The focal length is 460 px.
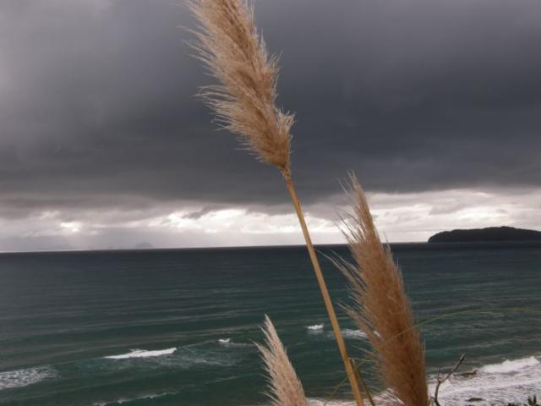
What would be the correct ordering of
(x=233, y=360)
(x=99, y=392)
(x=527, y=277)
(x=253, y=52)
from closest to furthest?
1. (x=253, y=52)
2. (x=99, y=392)
3. (x=233, y=360)
4. (x=527, y=277)

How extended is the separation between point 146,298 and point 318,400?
145 feet

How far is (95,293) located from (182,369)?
44967 mm

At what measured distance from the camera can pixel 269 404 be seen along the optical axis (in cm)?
2038

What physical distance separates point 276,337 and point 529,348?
3391 centimetres

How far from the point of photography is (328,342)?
32.4 metres

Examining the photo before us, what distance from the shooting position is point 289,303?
52.2m

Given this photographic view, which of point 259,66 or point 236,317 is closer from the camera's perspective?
point 259,66

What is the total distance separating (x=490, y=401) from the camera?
1922cm

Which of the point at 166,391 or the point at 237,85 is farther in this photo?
the point at 166,391

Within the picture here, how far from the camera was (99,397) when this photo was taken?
2217cm

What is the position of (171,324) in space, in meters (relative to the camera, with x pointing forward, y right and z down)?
(41.59, -8.95, 10.93)

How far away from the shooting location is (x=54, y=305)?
55031mm

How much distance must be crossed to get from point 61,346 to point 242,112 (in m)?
37.2

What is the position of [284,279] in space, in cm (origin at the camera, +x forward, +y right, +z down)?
(7875, 238, 1305)

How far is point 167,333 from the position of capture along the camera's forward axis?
37.7 metres

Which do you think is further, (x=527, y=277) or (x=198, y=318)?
(x=527, y=277)

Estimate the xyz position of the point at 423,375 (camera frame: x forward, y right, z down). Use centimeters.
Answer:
(145, 48, 54)

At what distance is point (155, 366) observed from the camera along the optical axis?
27.7 meters

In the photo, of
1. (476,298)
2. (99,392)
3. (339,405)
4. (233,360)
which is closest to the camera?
(339,405)

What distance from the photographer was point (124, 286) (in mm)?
76938

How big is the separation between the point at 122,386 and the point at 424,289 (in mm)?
48111

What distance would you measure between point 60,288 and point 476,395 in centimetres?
6903
